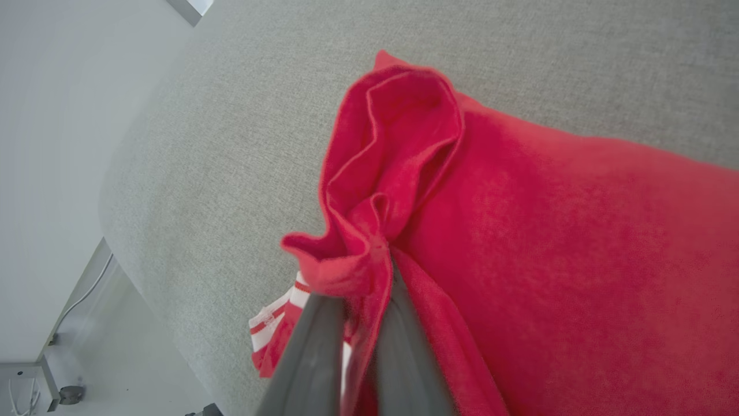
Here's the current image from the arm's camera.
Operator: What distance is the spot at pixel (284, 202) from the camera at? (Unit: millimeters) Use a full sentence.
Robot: The spot at pixel (284, 202) sits 200 millimeters from the camera.
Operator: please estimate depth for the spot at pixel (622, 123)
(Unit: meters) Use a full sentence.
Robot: Looking through the camera, the spot at pixel (622, 123) is about 0.117 meters away.
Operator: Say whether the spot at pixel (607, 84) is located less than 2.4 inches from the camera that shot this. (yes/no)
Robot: no
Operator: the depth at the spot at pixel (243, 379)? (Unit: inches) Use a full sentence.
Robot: The distance between the lens and the spot at pixel (243, 379) is 6.7 inches.
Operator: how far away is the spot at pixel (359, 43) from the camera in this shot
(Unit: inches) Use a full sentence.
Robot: The camera is separated from the spot at pixel (359, 43) by 8.5 inches.
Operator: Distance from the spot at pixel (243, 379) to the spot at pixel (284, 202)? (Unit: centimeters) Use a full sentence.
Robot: The Euclidean distance from the spot at pixel (284, 202) to the spot at pixel (243, 379) measures 11.7 centimeters.
